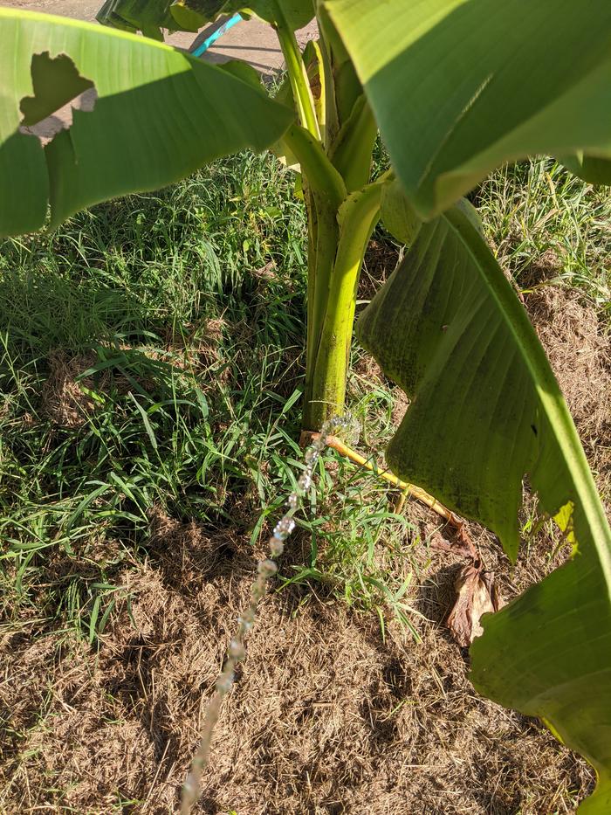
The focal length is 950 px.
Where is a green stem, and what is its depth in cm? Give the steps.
Pixel: (340, 308)
Endpoints: (314, 429), (367, 186)
Size in pixels = sqrt((367 - 314)^2 + (429 - 186)^2) = 249 px
Actual size: about 47.1 cm
Depth = focal length * actual size / size in pixels = 950 * 47.1 / 249 = 179.7 cm
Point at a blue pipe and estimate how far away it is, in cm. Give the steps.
Pixel: (216, 35)
Endpoints: (193, 55), (240, 14)
Size in pixels = sqrt((240 - 193)^2 + (55 - 14)^2) = 62 px
Actual size: about 20.2 cm
Depth = focal length * actual size / size in pixels = 950 * 20.2 / 62 = 309.5 cm
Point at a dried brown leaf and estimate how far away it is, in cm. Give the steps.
Pixel: (472, 603)
Endpoints: (461, 645), (482, 567)
Size in pixels = sqrt((482 - 461)^2 + (645 - 567)^2) = 81 px
Actual size: about 16.7 cm
Depth = focal length * actual size / size in pixels = 950 * 16.7 / 81 = 195.9 cm
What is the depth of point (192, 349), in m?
2.147
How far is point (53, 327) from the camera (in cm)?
211.9
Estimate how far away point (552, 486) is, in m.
1.439
